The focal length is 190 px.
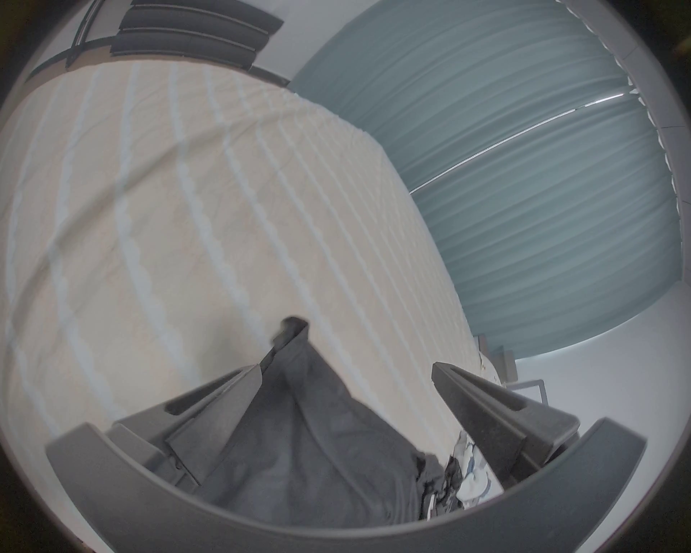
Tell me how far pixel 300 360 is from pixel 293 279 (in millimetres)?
98

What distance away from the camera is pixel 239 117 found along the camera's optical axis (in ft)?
0.756

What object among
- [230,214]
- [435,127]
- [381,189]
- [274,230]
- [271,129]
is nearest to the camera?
[230,214]

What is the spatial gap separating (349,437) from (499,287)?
4.936ft

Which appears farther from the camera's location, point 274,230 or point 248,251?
point 274,230

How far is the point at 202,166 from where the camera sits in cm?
17.1

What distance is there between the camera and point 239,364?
0.488 feet

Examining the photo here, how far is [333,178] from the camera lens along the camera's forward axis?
1.281 ft

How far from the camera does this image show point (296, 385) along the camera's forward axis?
6.74 inches

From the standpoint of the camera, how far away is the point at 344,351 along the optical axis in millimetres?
249

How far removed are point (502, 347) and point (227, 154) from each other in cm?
206.7

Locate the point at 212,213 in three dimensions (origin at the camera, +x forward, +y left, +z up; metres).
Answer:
(0.172, 0.144, 0.068)

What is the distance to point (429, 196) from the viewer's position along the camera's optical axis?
119.9 cm

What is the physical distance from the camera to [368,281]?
351mm

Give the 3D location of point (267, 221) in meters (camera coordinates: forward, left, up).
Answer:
(0.225, 0.100, 0.071)

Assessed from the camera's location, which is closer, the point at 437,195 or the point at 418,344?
the point at 418,344

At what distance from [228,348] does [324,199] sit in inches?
11.32

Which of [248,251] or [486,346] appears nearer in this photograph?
[248,251]

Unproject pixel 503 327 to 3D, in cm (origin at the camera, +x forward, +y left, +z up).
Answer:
(123.0, -131.4, -42.5)

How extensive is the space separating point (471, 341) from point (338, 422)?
3.705 ft

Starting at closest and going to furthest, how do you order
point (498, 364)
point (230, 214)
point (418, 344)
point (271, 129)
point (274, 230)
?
point (230, 214)
point (274, 230)
point (271, 129)
point (418, 344)
point (498, 364)

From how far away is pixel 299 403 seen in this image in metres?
0.166

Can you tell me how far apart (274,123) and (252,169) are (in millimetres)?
174
